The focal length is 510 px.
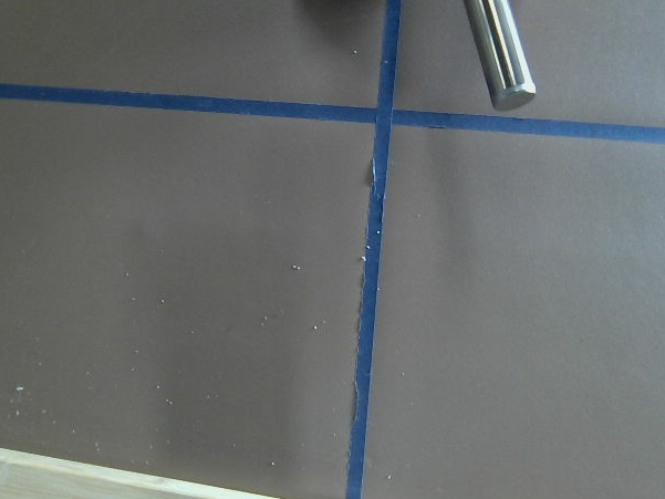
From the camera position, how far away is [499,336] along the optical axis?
13.19 inches

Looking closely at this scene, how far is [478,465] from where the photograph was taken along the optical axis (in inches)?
13.16

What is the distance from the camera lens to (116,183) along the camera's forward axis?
13.65 inches

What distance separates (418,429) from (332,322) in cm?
9.1

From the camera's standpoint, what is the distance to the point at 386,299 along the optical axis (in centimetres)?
33.8

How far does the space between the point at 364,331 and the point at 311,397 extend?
0.057 meters

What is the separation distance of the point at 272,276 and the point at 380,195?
89 millimetres

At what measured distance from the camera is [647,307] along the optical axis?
331mm

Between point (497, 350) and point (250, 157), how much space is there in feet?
0.679

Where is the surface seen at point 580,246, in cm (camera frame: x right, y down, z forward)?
(16.2, -0.2, 33.4)

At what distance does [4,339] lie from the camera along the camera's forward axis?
349mm

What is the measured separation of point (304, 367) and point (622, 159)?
24.9cm

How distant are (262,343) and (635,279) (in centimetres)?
24.8

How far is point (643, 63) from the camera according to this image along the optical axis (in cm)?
33.4

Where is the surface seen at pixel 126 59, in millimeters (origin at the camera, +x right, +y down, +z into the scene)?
(-139, -129, 347)

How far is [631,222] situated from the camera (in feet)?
1.091

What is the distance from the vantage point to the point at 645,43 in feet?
1.096

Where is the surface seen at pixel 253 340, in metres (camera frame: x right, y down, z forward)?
(-0.053, 0.061, 0.342)
